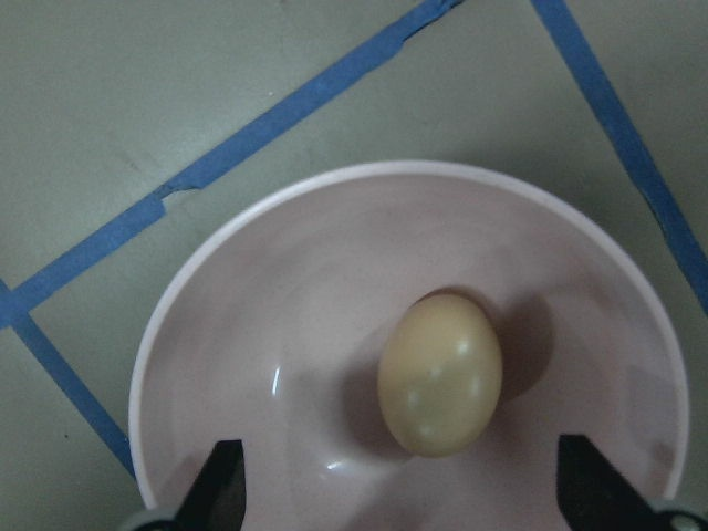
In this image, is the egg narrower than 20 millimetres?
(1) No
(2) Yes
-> 1
